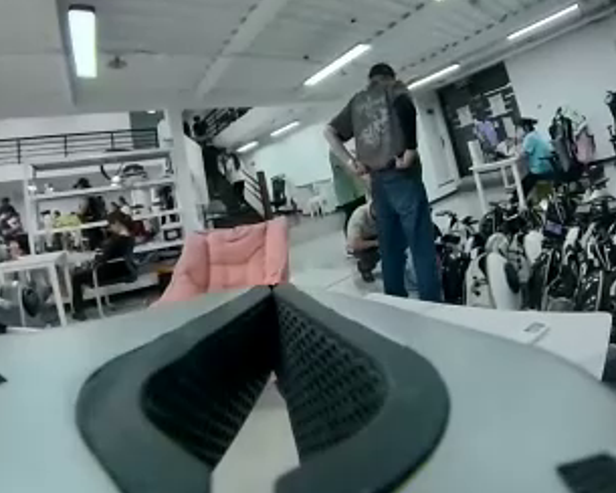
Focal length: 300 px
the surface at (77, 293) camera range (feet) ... 9.5
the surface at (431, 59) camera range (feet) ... 14.7
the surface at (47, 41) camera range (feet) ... 5.9
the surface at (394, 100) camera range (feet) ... 4.9
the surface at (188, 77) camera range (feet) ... 11.9
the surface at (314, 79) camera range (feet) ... 12.3
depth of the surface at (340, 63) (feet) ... 10.9
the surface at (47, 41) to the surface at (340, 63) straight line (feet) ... 11.0
